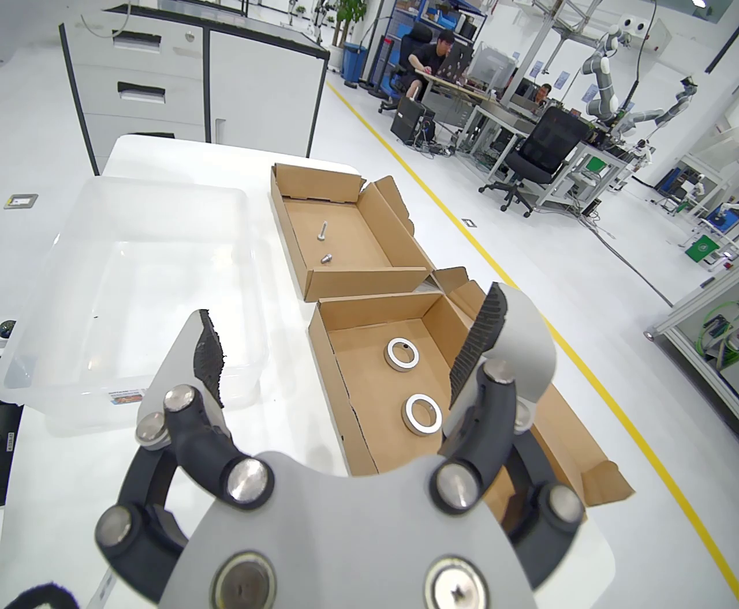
Which sits in front relative to the camera, the surface at (215, 287) or the surface at (187, 86)?
Answer:
surface at (215, 287)
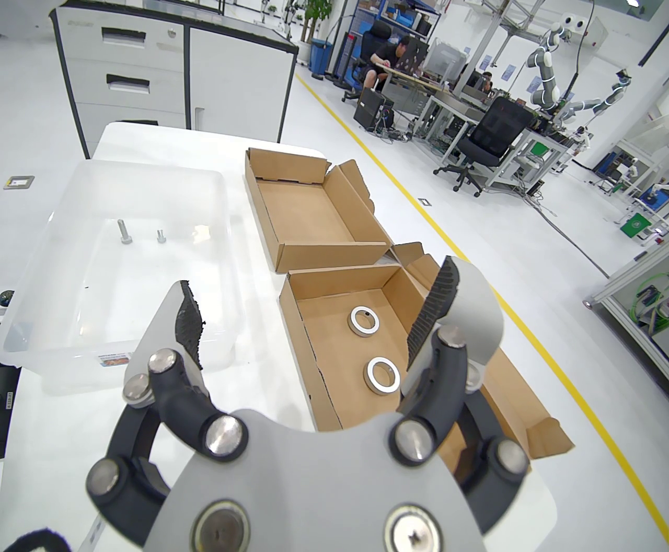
Which sits in front relative to the camera, the surface at (343, 24) or the surface at (378, 184)?
Answer:
surface at (378, 184)
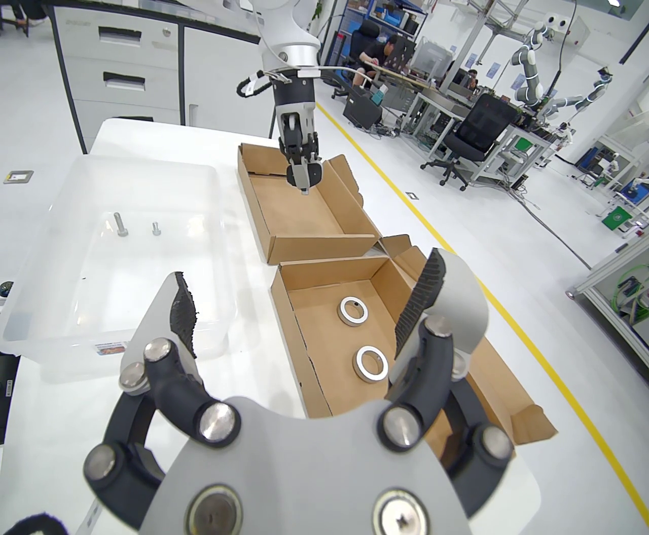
Which sits in front relative to the camera, the surface at (286, 199) or the surface at (561, 329)?
Answer:
surface at (286, 199)
